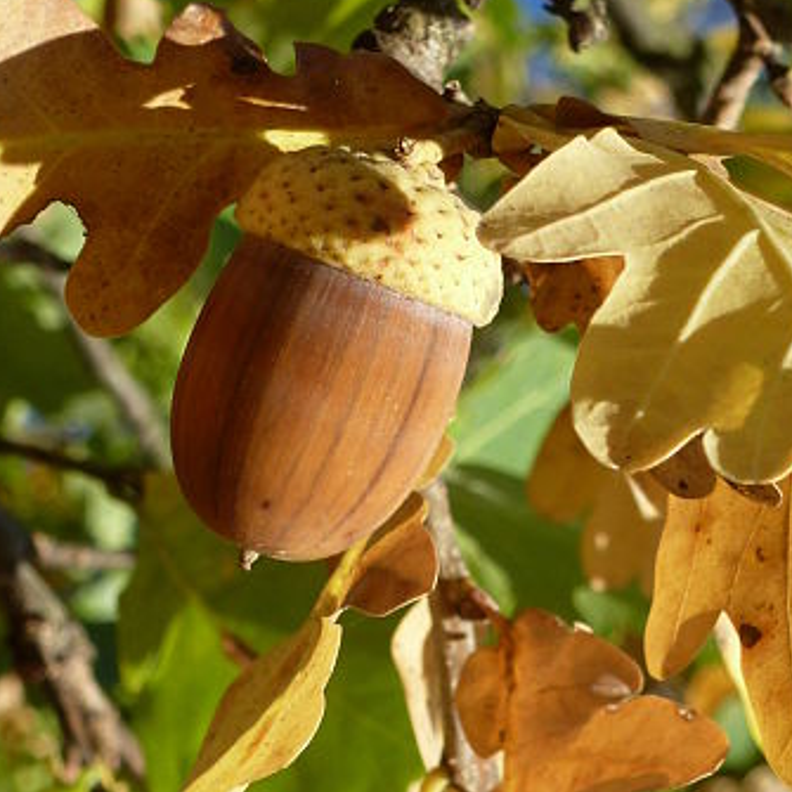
> Longest visible extent of the acorn @ (327,348)?
About 1.1 inches
> Does the thin twig @ (452,660) or the acorn cap @ (377,225) sit farther from the camera?
The thin twig
> What is the Euclidean distance between the yellow oak leaf @ (755,320) and the thin twig @ (452,660)?
About 2.2 inches
> The acorn @ (327,348) — how wide is it in reality?
About 0.7 inches
> Longest visible extent of the acorn cap @ (377,225)?
About 0.7 inches
